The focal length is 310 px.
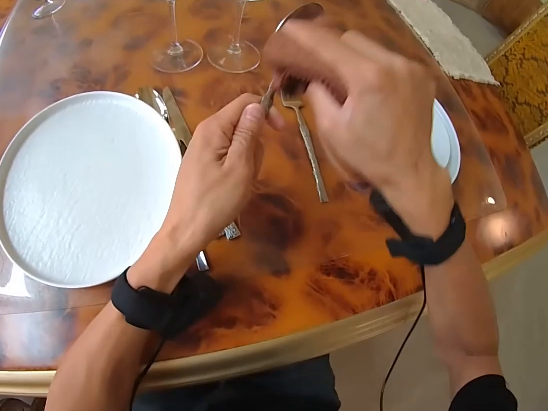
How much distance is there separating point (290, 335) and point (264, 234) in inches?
4.45

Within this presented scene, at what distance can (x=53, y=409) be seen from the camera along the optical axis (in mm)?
181

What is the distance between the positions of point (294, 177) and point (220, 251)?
0.408ft

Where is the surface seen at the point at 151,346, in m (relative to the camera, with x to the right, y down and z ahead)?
(-0.113, 0.131, 0.250)

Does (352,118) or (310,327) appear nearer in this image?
(352,118)

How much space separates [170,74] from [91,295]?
314mm

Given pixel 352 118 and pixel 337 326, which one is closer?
pixel 352 118

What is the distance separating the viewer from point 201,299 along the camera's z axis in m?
0.251

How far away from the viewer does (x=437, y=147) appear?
0.406 meters

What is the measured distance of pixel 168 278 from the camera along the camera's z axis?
210 mm

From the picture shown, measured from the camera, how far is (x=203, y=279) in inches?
9.86

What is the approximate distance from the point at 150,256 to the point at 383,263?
0.272 meters

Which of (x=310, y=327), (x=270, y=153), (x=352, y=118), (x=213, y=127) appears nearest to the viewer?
(x=352, y=118)

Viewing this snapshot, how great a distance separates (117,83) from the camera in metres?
0.372

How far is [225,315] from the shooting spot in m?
0.300

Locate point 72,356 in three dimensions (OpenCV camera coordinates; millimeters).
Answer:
(-168, 127, 197)

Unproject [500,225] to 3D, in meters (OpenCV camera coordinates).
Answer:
(0.396, 0.028, 0.431)

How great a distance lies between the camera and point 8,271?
237 millimetres

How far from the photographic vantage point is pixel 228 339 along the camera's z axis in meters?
0.292

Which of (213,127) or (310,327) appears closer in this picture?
(213,127)

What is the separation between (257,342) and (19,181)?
32.6cm

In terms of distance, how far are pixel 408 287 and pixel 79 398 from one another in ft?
1.240

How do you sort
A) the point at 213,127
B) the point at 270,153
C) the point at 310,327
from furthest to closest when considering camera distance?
the point at 270,153 → the point at 310,327 → the point at 213,127
